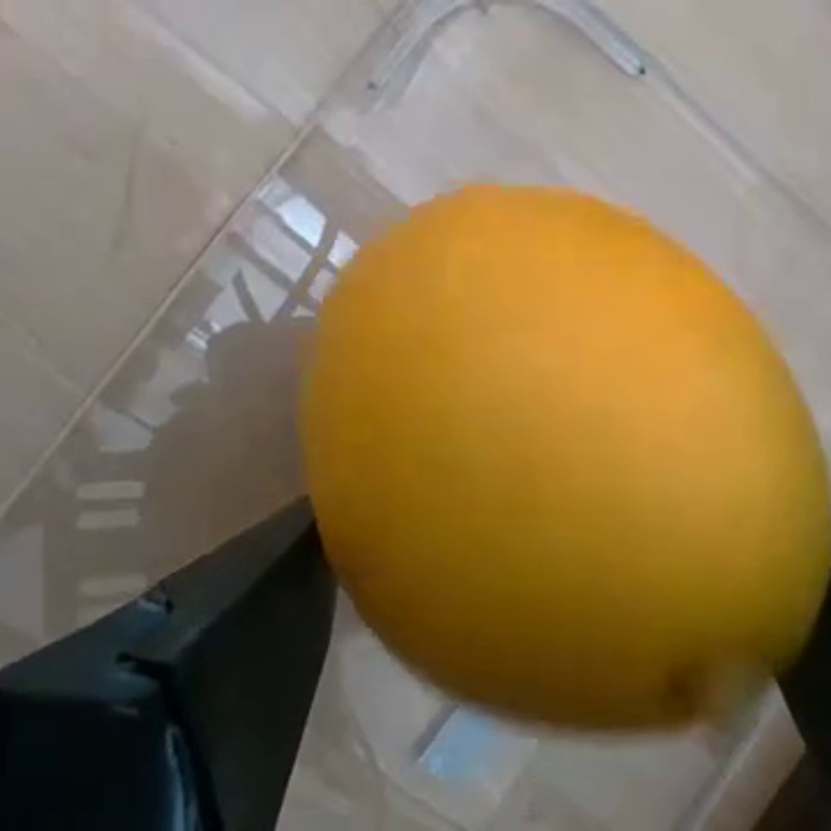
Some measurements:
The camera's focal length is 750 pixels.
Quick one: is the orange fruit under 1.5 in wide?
no
